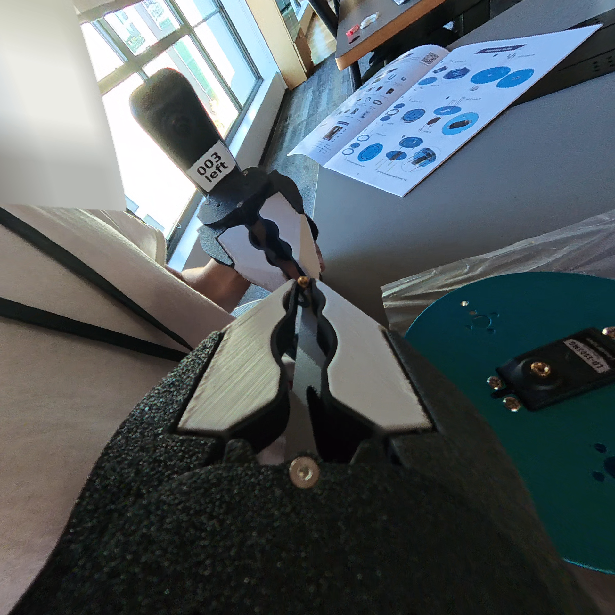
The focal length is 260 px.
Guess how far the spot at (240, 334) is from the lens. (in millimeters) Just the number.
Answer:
94
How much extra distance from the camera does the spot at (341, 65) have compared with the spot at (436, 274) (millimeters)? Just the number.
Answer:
564
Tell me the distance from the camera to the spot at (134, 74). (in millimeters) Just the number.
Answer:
2015
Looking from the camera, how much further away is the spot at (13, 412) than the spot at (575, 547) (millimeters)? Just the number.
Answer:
66
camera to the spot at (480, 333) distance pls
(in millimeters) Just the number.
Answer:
134
